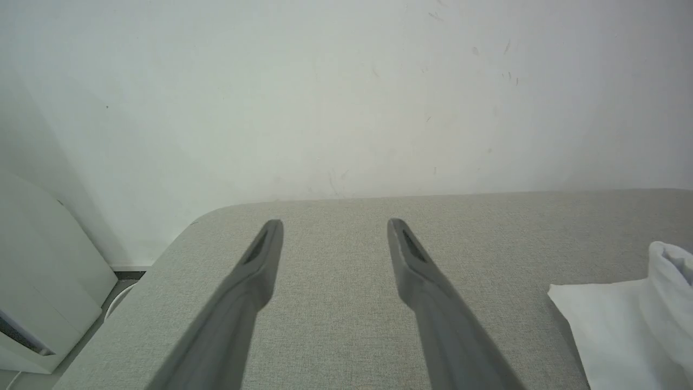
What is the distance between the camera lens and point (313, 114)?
1.960 feet

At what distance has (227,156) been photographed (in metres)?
0.67

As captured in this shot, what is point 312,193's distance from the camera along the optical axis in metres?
0.71

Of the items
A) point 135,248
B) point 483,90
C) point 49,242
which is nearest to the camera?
point 483,90

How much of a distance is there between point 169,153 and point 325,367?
0.65 m

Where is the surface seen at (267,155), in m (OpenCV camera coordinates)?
(-0.190, -0.081, 0.660)

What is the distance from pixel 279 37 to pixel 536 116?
571 millimetres

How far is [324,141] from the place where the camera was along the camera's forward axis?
0.63 m

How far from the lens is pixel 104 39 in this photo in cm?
53.2

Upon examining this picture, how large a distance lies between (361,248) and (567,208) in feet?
1.18

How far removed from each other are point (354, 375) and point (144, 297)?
0.31m

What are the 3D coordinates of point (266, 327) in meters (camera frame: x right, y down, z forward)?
(-0.087, 0.156, 0.295)

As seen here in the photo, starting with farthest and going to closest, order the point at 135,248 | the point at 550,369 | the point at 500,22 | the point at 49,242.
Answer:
the point at 135,248
the point at 49,242
the point at 500,22
the point at 550,369

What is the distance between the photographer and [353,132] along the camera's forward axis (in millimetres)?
615

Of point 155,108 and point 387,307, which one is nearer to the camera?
point 387,307

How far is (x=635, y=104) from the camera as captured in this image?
544mm

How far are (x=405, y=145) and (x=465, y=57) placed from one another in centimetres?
21.4

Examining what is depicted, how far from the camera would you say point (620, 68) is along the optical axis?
0.51 meters

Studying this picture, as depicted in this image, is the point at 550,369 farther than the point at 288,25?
No

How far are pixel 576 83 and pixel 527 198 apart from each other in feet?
0.93

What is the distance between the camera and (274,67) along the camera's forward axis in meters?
0.55

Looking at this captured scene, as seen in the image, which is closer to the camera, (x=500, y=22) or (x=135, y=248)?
(x=500, y=22)

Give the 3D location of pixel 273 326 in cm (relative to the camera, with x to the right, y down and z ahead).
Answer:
(-7.9, 15.5, 29.5)
